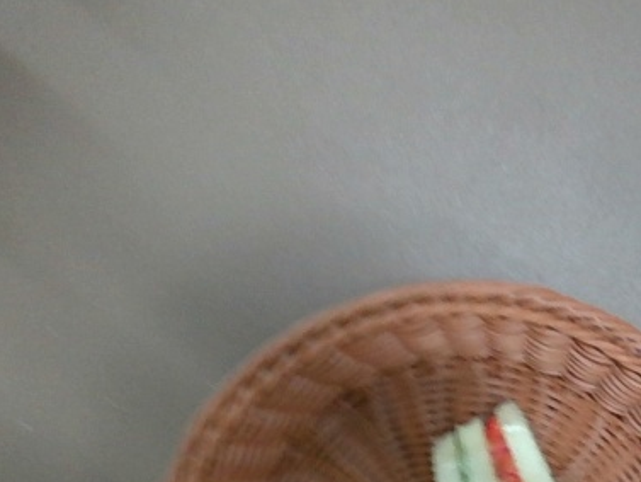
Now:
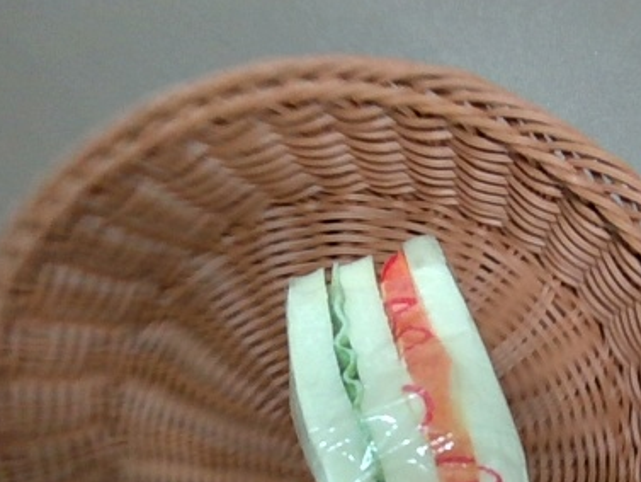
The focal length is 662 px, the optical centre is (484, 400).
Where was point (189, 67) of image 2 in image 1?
[302, 269]
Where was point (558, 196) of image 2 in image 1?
[609, 364]
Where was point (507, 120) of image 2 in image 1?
[571, 319]
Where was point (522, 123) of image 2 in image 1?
[583, 320]
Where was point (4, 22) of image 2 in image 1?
[155, 250]
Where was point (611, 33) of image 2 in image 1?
[629, 218]
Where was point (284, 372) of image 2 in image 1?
out of view
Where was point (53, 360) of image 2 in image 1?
out of view
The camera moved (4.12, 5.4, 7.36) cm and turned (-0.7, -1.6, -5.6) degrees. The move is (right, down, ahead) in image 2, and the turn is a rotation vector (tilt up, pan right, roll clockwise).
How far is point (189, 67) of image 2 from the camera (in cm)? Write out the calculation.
In image 1: (302, 269)
Lens distortion: small
With the camera's turn undone = (302, 269) rotated by (0.7, 1.6, 5.6) degrees = (335, 245)
Shift in y = 245 - 67 = 178 px
Pixels from centre = 245 - 400 = -155 px
Depth = (focal length × move down - pixels from centre × move ahead) / shift = (662 × 5.4 - (-155) × 7.36) / 178 = (3574.8 - (-1140.8)) / 178 = 4715.6 / 178 = 26.5 cm
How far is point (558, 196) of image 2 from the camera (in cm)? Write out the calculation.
In image 1: (609, 364)
Lens distortion: small
With the camera's turn undone = (609, 364) rotated by (0.7, 1.6, 5.6) degrees = (632, 369)
Shift in y = 369 - 196 = 173 px
Pixels from centre = 369 - 400 = -31 px
Depth = (focal length × move down - pixels from centre × move ahead) / shift = (662 × 5.4 - (-31) × 7.36) / 173 = (3574.8 - (-228.16)) / 173 = 3802.96 / 173 = 22.0 cm
